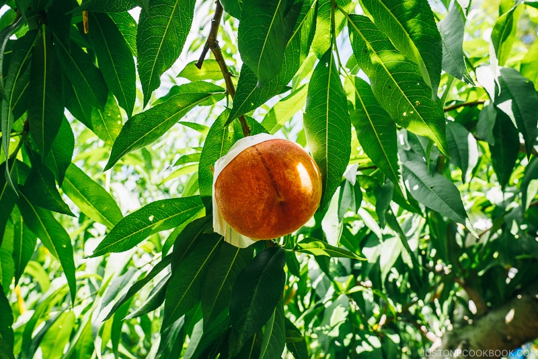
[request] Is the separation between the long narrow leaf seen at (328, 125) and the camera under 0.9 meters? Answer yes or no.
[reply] yes
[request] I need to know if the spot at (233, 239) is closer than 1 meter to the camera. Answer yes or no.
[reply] yes
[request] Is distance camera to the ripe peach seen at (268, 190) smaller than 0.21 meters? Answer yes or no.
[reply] no
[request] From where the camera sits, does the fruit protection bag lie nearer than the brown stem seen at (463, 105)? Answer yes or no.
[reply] yes
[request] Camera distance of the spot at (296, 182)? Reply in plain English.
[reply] Along the camera's viewing axis, the spot at (296, 182) is 0.477 meters out.
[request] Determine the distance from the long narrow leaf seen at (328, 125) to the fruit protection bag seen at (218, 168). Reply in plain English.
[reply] The fruit protection bag seen at (218, 168) lies at a distance from the long narrow leaf seen at (328, 125) of about 0.091 meters.
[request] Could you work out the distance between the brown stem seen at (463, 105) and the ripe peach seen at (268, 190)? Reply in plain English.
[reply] Measured in 3D, the distance from the brown stem seen at (463, 105) to the ripe peach seen at (268, 190) is 0.359 meters.
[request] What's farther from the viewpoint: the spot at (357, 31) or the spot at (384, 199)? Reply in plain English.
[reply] Of the spot at (357, 31) and the spot at (384, 199), the one sitting further away is the spot at (384, 199).
